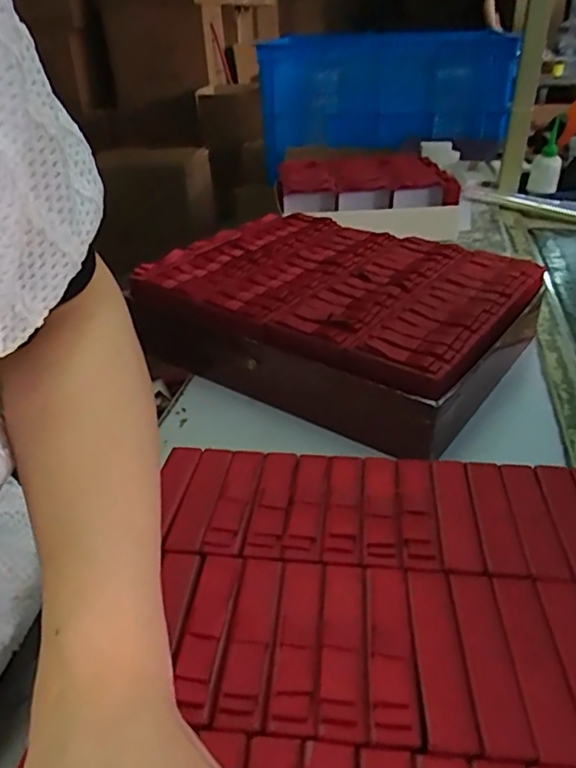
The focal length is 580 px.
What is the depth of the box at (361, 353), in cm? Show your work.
Endpoints: (130, 279), (516, 361)
Actual size: about 46.1 cm
Size in the image = sqrt((516 - 130)^2 + (361 - 279)^2) = 395 px
Distance from the camera = focal length * actual size / size in the image = 580 * 46.1 / 395 = 67.7 cm
